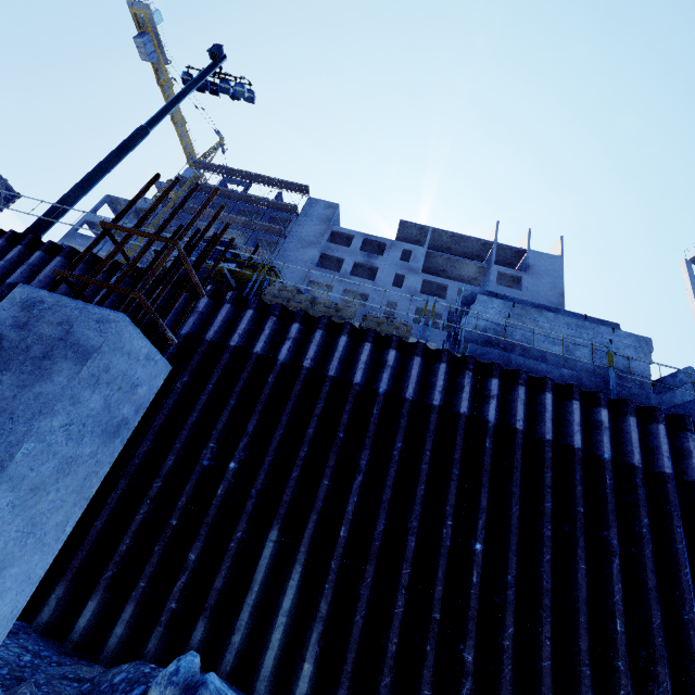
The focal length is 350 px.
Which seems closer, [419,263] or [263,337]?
[263,337]

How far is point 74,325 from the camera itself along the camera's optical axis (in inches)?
66.6

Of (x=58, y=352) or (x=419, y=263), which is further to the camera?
(x=419, y=263)

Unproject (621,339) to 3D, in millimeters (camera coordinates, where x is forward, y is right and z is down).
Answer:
(8047, 6349, -189)

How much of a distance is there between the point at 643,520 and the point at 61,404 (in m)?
7.55

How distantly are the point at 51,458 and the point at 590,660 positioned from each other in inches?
261

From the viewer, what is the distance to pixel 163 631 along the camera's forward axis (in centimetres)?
458

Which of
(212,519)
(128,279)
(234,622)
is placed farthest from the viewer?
(128,279)

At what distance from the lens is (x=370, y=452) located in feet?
19.2

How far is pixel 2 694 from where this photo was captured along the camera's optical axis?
3064 millimetres

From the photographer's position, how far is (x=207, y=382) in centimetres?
632

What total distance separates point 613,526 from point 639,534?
418 millimetres

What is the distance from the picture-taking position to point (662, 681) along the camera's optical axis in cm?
454

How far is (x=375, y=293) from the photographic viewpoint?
37.6 metres

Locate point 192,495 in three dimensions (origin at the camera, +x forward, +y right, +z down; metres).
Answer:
(5.42, -2.41, 2.31)

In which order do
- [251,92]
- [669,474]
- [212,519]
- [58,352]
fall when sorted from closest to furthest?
[58,352], [212,519], [669,474], [251,92]

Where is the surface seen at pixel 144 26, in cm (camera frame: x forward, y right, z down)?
(4759, -2774, -4395)

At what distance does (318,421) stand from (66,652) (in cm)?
433

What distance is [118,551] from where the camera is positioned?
4984 millimetres

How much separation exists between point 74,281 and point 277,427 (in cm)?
556

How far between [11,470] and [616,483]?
7.63 m

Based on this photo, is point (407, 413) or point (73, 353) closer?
point (73, 353)

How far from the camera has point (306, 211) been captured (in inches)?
1714
